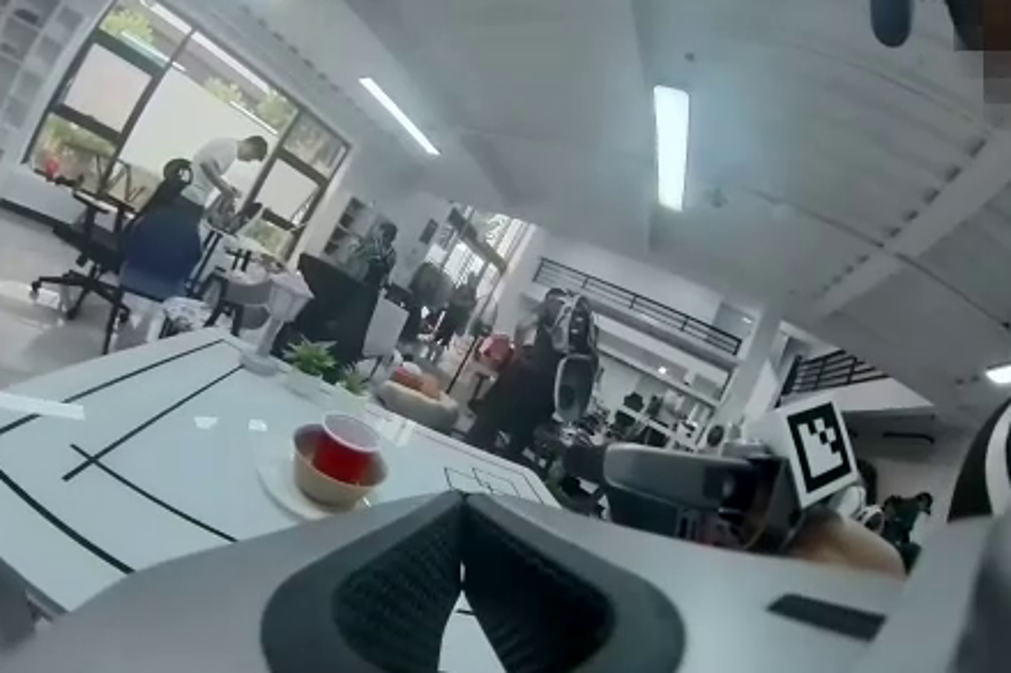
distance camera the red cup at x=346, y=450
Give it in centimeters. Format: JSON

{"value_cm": 35.7}

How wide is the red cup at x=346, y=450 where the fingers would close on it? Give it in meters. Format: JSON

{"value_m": 0.063}

